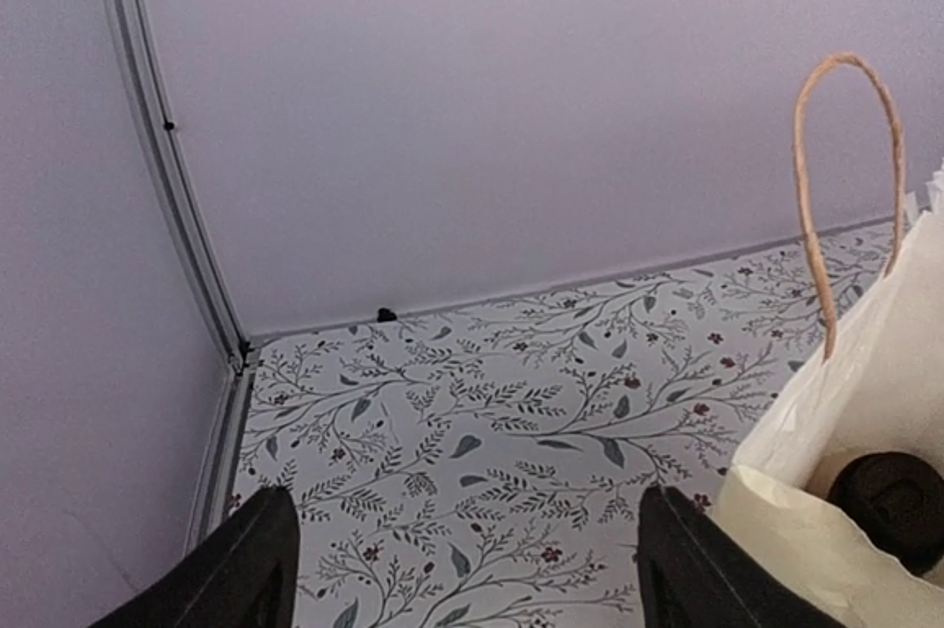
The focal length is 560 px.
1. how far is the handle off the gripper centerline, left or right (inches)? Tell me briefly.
Around 4.4 inches to the right.
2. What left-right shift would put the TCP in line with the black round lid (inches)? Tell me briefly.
Around 9.7 inches to the right.
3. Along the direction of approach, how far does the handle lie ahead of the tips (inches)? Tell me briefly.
Looks like 2.9 inches.
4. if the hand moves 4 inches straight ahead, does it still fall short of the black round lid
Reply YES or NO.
NO
